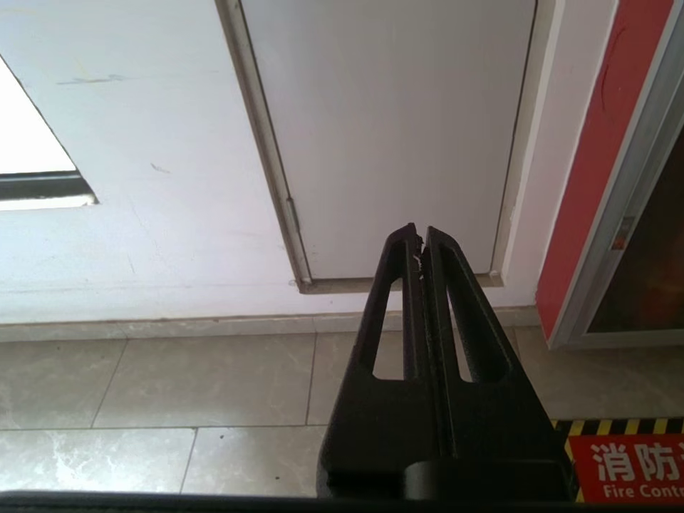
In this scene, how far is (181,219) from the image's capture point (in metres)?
1.12

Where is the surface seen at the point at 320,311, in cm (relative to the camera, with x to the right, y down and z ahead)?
(-6.0, 15.8, 136.0)

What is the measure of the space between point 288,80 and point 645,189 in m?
0.66

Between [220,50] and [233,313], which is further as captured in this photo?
[233,313]

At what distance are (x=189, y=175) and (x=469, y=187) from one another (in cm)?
61.6

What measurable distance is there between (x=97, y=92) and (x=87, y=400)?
35.65 inches

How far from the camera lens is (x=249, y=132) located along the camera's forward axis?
934 mm

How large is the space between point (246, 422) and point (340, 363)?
0.30 metres

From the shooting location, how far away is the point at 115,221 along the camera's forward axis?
3.747ft

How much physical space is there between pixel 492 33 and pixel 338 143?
36.1 centimetres

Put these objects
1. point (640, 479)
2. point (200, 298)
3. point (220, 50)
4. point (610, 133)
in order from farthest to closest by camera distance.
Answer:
point (200, 298), point (640, 479), point (220, 50), point (610, 133)

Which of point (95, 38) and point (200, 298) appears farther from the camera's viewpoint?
point (200, 298)

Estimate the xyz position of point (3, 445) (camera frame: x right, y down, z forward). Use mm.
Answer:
(-918, 516, 1319)

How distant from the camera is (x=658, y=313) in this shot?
0.99m

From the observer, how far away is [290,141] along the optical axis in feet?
3.21

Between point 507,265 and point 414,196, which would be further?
point 507,265

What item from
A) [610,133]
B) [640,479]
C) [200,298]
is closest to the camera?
[610,133]

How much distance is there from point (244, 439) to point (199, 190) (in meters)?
0.65

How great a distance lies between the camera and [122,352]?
4.824ft

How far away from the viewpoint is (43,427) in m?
1.34

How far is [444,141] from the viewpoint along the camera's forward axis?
951mm

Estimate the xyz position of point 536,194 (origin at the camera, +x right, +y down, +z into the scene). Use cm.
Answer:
(43.1, -13.9, 99.1)

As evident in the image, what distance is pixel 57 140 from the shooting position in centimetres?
98.3
